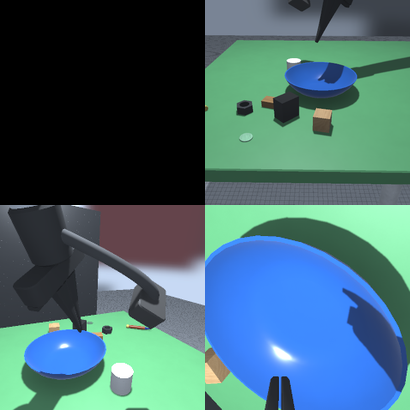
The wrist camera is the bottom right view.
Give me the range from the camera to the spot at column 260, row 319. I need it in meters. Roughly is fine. It's 0.27 meters away.
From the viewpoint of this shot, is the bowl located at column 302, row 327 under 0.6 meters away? Yes.
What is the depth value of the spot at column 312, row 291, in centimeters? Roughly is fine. Approximately 23 centimeters.
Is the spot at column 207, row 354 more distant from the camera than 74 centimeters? No.
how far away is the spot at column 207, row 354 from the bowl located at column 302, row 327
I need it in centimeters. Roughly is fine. roughly 15 centimeters
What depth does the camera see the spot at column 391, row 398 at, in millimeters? Roughly 199 millimeters.
